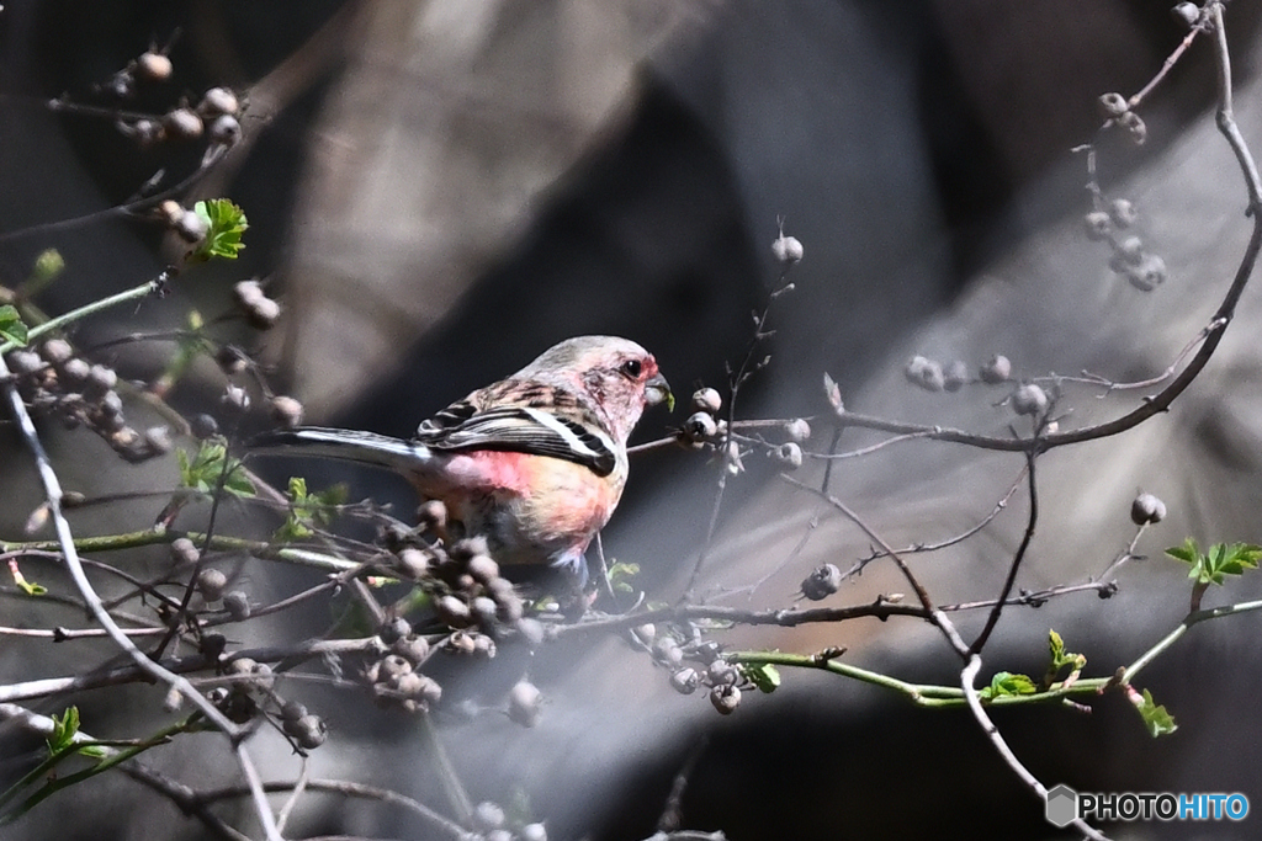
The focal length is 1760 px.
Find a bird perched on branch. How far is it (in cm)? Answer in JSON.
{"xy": [519, 450], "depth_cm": 58.8}
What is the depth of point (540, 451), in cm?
59.7
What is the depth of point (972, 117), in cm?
82.9
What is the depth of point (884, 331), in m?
0.80
